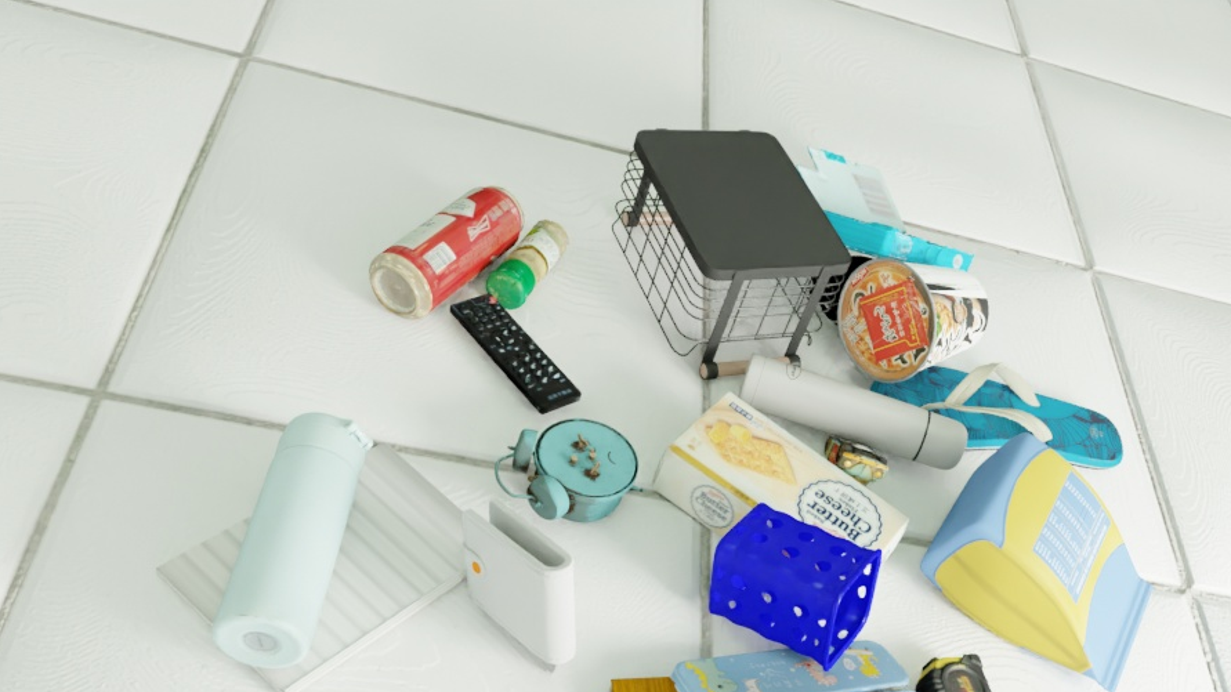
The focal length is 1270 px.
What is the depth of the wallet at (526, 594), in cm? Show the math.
Endpoints: (465, 510), (569, 660)
True size ≈ 13.8 cm
Apparent size = √((569 - 465)² + (660 - 510)²) = 183 px
Depth = focal length × true size / apparent size = 1270 × 13.8 / 183 = 95.8 cm
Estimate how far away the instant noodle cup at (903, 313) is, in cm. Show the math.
Endpoints: (836, 320), (988, 320)
True size ≈ 15.6 cm
Apparent size = 988 - 836 = 152 px
Depth = focal length × true size / apparent size = 1270 × 15.6 / 152 = 130.3 cm
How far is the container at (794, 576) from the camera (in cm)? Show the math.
Endpoints: (713, 554), (869, 615)
True size ≈ 13.6 cm
Apparent size = √((869 - 713)² + (615 - 554)²) = 168 px
Depth = focal length × true size / apparent size = 1270 × 13.6 / 168 = 102.8 cm
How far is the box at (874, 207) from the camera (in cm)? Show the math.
Endpoints: (811, 148), (949, 268)
True size ≈ 19.8 cm
Apparent size = √((949 - 811)² + (268 - 148)²) = 183 px
Depth = focal length × true size / apparent size = 1270 × 19.8 / 183 = 137.4 cm
